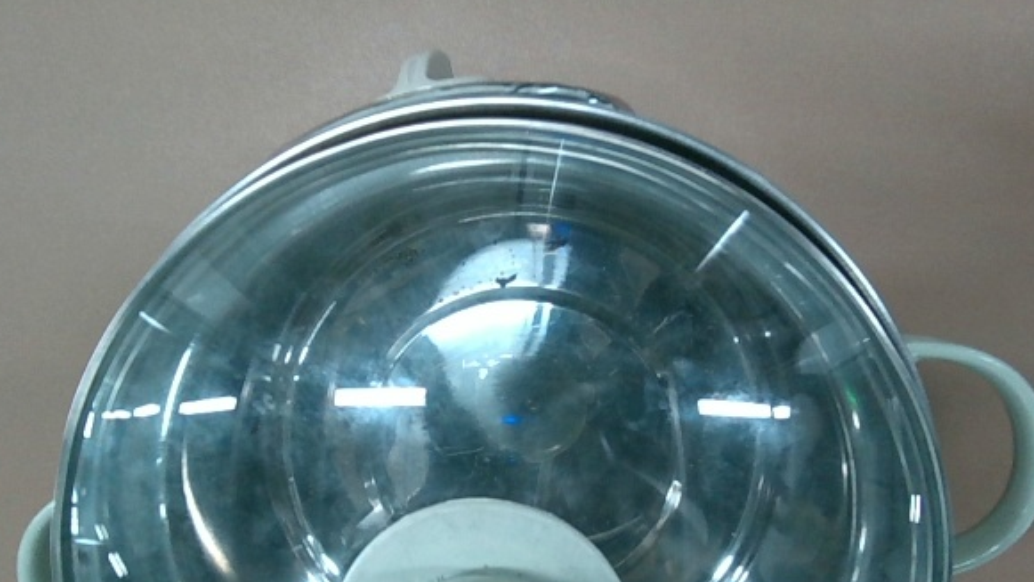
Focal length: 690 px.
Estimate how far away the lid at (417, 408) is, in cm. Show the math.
Actual size ≈ 21.4 cm
Edges: (81, 390), (930, 438)
Apparent size = √((930 − 81)² + (438 − 390)²) = 850 px
Depth = focal length × actual size ÷ apparent size = 690 × 21.4 ÷ 850 = 17.4 cm
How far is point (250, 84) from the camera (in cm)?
29.6
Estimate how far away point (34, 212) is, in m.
0.313
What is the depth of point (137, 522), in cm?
18.7
